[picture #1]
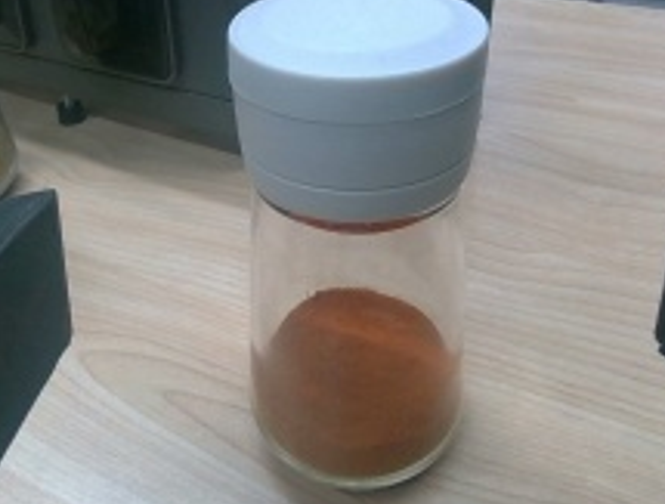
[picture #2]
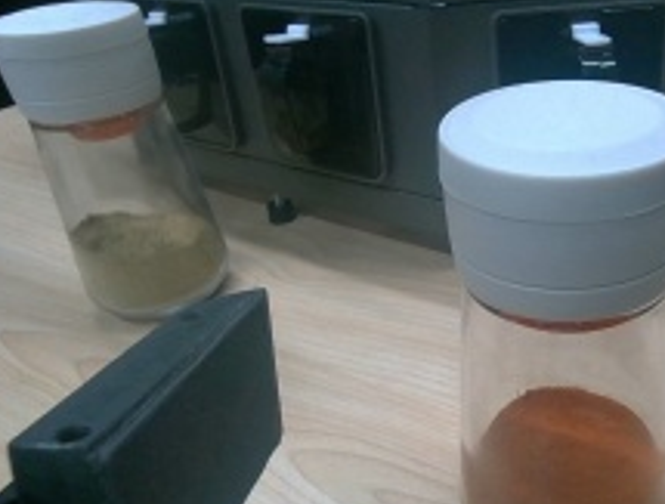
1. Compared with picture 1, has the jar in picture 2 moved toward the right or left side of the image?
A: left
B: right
B
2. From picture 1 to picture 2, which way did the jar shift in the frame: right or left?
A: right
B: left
A
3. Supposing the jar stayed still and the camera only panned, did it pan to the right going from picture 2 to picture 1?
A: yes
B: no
A
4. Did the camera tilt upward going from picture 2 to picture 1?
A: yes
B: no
B
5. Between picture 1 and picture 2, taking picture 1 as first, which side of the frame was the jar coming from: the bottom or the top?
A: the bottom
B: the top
B
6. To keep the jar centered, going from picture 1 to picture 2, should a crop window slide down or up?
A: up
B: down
B
